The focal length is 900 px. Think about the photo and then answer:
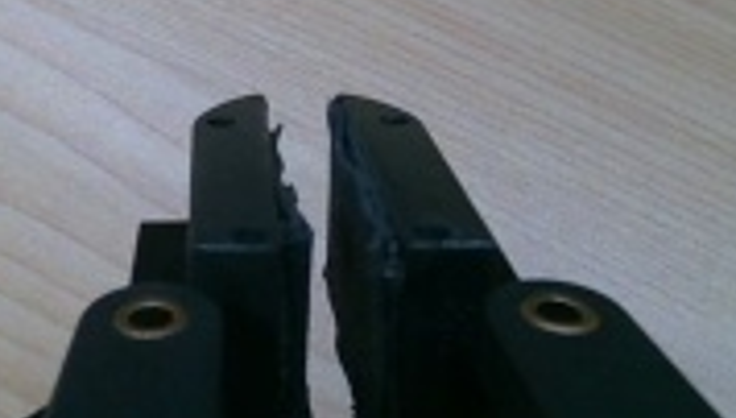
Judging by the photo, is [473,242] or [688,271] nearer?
[473,242]

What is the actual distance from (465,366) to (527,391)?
1.4 centimetres

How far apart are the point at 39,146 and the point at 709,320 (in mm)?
127

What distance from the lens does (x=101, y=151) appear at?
171 millimetres

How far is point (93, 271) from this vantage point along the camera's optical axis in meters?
0.161

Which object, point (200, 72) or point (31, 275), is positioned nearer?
point (31, 275)

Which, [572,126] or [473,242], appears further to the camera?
[572,126]

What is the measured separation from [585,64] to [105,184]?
0.100 meters

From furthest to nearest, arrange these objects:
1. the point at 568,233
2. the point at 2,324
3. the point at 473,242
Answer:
the point at 568,233 > the point at 2,324 > the point at 473,242

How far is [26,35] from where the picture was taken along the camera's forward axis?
18.0cm

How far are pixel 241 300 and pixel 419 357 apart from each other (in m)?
0.016

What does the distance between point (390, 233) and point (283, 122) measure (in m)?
0.102

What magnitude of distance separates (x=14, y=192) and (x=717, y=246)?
0.429ft

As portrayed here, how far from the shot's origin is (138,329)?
7.2cm

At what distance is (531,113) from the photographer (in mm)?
185

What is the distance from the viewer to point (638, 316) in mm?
169

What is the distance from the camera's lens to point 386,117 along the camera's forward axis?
10.0cm

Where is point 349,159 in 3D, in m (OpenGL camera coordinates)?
(-0.002, 0.005, -0.093)

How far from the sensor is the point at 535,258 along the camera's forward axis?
17.2 centimetres

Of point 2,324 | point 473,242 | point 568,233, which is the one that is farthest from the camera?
point 568,233

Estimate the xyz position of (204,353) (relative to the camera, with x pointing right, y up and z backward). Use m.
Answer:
(-0.012, -0.011, -0.068)

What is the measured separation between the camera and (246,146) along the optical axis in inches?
3.69

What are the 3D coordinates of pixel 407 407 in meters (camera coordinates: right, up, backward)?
(0.003, -0.017, -0.081)
